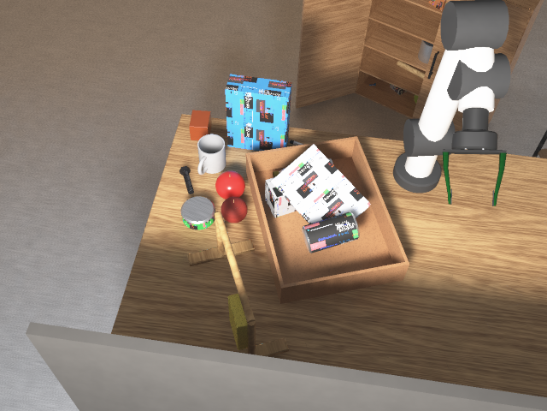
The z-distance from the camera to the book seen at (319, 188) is 4.9 ft.
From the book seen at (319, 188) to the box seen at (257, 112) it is 0.9 ft.
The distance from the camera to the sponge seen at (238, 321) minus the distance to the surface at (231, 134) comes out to -1.4 ft.
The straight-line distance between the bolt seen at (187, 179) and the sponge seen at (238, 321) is 1.7 ft.
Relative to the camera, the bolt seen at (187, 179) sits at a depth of 5.3 ft.
